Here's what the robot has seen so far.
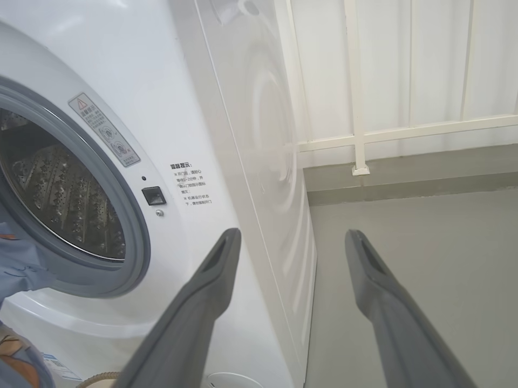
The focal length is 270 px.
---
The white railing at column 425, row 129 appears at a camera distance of 1.038 m.
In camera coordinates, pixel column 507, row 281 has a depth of 0.574 m.
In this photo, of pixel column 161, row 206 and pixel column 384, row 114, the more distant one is pixel column 384, row 114.
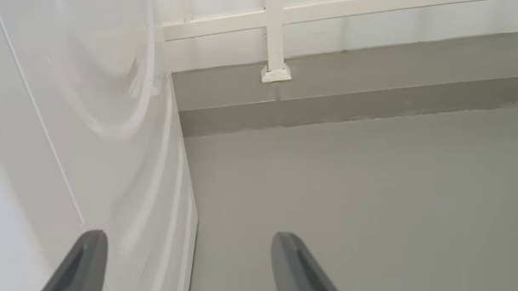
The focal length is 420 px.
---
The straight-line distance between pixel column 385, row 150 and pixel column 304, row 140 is 0.191 m.
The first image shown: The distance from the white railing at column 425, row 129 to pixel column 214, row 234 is 1.087 m.
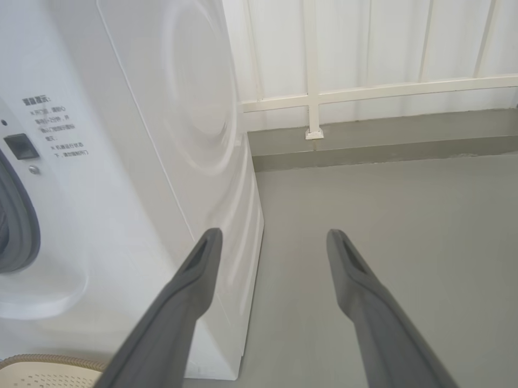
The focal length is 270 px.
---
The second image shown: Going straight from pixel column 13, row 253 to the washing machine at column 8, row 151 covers 0.062 m.
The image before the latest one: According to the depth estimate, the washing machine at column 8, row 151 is 0.198 m from the camera.
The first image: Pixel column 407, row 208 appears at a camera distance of 0.983 m.
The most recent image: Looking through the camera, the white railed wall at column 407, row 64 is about 1.003 m away.
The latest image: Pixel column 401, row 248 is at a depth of 0.663 m.
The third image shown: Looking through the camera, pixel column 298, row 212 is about 0.881 m away.
